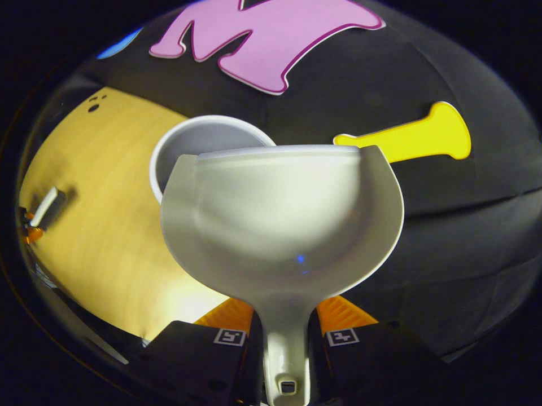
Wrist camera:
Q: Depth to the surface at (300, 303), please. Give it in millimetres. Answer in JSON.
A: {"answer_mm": 105}
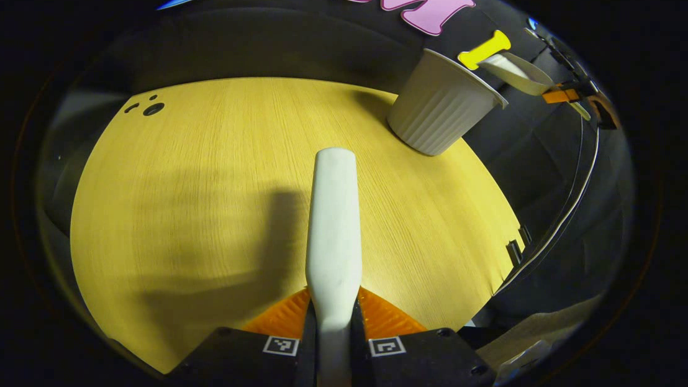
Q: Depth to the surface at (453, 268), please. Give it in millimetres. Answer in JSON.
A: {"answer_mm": 260}
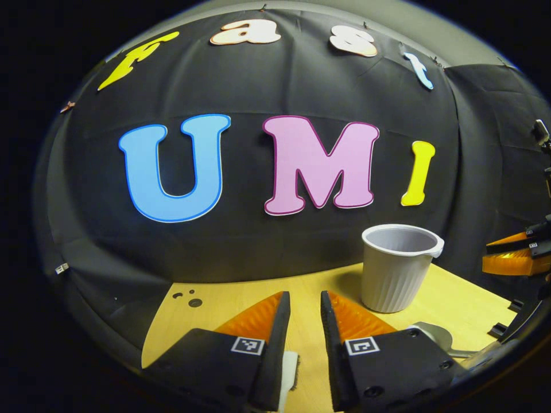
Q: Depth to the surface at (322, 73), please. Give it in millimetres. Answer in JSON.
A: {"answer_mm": 385}
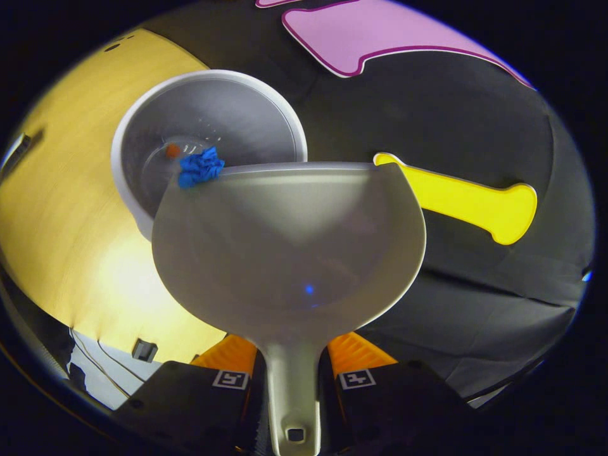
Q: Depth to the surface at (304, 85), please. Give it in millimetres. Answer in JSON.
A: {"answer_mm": 251}
